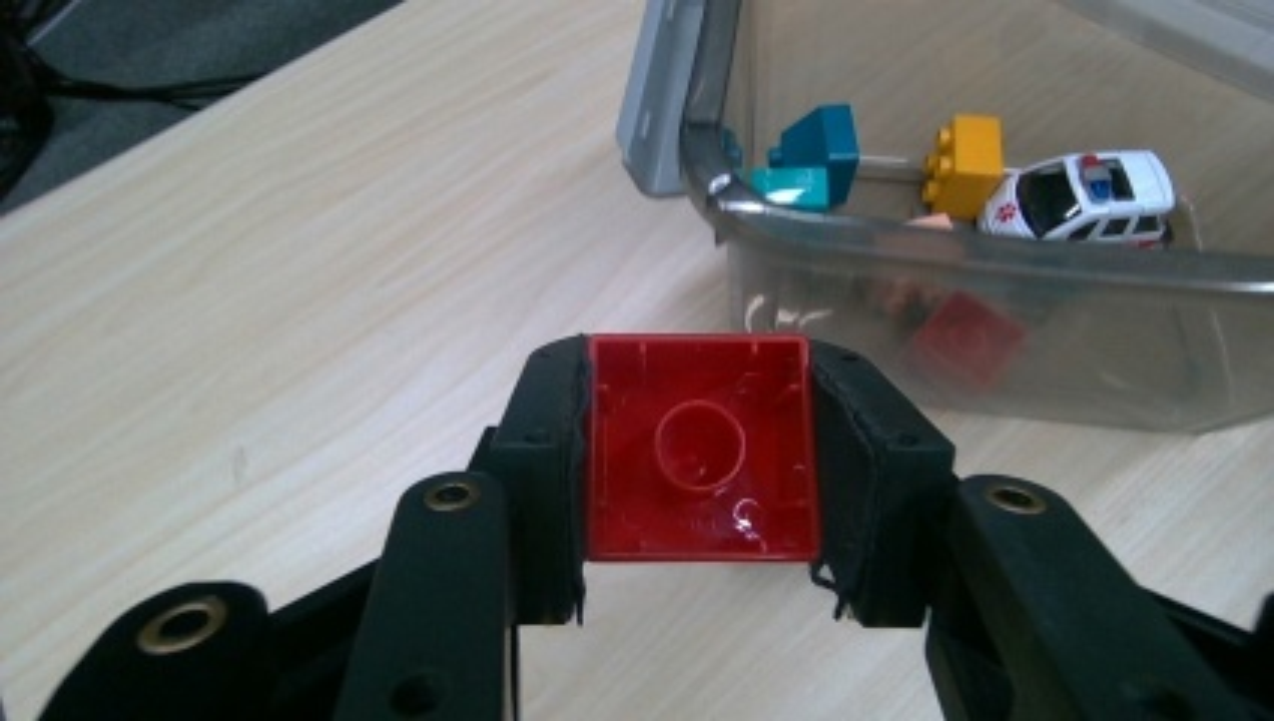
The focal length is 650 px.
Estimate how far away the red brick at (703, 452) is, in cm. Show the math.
Physical size ≈ 3.2 cm
Opposite edges: (703, 334), (703, 560)
Size in pixels = 560 - 334 = 226 px
Distance from the camera = focal length × physical size / size in pixels = 650 × 3.2 / 226 = 9.2 cm
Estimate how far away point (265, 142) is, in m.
0.360
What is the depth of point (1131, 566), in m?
0.234
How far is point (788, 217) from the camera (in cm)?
15.5
